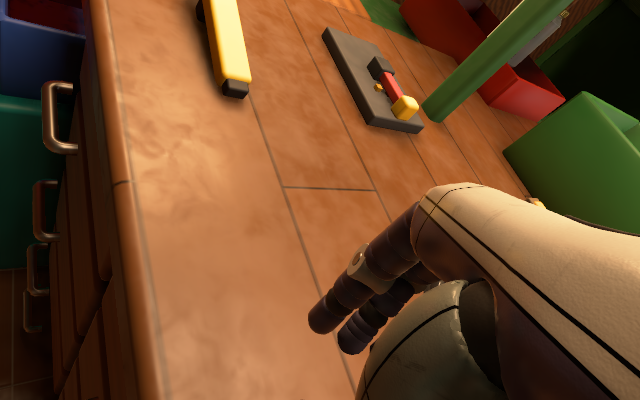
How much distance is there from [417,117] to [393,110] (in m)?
0.064

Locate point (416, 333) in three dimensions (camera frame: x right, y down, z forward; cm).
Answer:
(2.0, 2.8, 8.1)

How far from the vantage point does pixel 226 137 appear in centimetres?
39.0

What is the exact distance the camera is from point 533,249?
0.072 m

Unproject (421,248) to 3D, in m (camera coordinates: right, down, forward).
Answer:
(0.029, 0.014, 0.111)

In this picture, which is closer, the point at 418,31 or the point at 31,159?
the point at 31,159

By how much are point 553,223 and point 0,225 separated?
1.105m

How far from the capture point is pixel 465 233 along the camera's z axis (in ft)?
0.306

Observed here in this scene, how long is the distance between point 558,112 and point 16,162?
40.53 inches

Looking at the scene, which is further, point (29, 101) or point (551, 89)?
point (551, 89)

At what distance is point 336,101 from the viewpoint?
0.553 metres

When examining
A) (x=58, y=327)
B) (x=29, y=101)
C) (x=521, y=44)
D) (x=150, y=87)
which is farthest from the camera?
(x=58, y=327)

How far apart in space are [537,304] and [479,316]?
14 millimetres

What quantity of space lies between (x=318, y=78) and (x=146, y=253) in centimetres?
37.7

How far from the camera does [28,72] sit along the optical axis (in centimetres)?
61.7

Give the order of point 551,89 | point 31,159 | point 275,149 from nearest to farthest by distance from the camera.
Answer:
1. point 275,149
2. point 31,159
3. point 551,89

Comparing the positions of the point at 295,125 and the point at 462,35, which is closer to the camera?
the point at 295,125

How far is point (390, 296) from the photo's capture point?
0.171 metres

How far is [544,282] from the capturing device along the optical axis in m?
0.064

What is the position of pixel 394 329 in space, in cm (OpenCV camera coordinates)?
(1.7, 2.9, 8.7)

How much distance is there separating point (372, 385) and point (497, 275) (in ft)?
0.122

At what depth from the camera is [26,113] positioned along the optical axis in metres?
0.652

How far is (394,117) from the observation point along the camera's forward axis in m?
0.576
